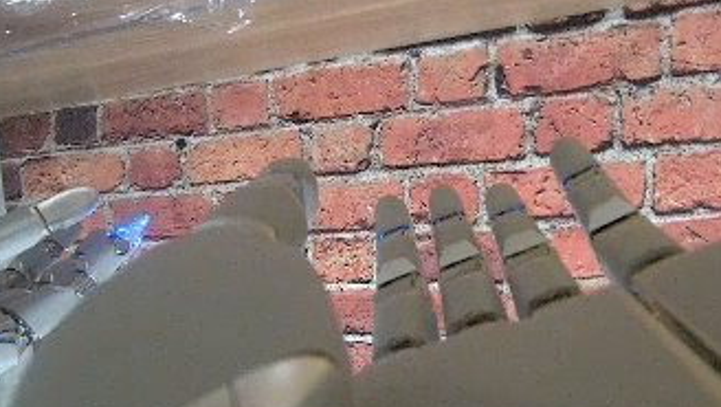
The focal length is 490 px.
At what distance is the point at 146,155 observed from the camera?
0.759 m

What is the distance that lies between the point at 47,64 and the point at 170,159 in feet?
0.744

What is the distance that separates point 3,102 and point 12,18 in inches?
16.33

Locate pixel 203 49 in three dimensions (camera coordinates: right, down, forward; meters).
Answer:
(-0.161, -0.148, 0.531)

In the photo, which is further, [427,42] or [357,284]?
[357,284]

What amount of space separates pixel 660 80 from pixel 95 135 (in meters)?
0.781

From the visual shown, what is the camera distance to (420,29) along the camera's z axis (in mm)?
539

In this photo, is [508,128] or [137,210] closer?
[508,128]

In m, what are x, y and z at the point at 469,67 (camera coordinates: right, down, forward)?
(0.134, -0.151, 0.583)

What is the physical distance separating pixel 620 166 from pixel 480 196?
0.164 metres

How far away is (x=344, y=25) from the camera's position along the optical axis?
0.494 meters

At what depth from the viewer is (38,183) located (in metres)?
0.836

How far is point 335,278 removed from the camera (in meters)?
0.675

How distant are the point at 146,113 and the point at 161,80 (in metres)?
0.094

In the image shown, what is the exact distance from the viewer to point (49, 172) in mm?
826

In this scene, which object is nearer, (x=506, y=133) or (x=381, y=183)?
(x=506, y=133)

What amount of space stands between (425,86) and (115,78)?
38.4cm

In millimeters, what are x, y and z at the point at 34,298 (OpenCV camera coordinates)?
(-191, 52, 307)

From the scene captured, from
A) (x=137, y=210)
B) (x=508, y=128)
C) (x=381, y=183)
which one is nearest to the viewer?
(x=508, y=128)

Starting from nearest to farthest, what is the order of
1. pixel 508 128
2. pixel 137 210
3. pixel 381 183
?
pixel 508 128 < pixel 381 183 < pixel 137 210

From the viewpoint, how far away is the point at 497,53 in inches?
22.42

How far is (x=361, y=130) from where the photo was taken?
638 millimetres

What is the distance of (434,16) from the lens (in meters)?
0.488
